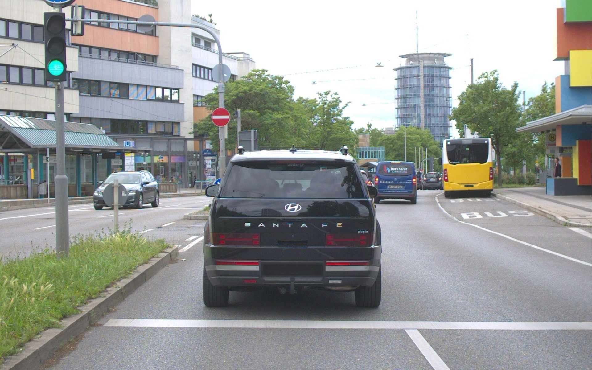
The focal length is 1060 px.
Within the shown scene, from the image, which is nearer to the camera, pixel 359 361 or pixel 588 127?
pixel 359 361

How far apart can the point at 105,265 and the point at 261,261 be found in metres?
3.31

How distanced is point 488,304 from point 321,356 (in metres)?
3.87

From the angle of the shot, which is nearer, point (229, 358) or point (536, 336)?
point (229, 358)

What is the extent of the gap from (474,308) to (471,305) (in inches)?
14.5

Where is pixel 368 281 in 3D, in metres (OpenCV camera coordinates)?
(0.72, 0.95, 10.10)

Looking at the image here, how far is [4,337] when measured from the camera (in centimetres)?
790

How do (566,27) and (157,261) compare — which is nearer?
(157,261)

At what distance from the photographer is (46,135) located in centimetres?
6324

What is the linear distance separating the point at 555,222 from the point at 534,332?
19.9 metres

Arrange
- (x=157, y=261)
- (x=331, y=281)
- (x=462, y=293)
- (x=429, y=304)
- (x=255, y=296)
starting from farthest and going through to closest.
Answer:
1. (x=157, y=261)
2. (x=462, y=293)
3. (x=429, y=304)
4. (x=255, y=296)
5. (x=331, y=281)

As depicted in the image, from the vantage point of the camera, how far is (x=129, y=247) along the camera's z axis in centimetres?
1514

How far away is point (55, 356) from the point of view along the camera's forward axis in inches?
322

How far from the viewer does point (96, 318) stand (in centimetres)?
992

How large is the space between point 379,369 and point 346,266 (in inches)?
78.0

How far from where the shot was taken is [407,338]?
9555mm

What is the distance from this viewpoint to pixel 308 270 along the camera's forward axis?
9.95 meters

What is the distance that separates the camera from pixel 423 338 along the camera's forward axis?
9.52m

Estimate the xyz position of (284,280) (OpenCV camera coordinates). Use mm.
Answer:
(-93, 936, 10071)

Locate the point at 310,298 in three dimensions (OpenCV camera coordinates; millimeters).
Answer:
(162, 1177, 10664)

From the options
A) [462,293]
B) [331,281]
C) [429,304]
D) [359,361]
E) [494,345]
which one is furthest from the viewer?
[462,293]

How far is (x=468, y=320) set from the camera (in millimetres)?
10787

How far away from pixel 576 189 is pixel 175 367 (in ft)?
137
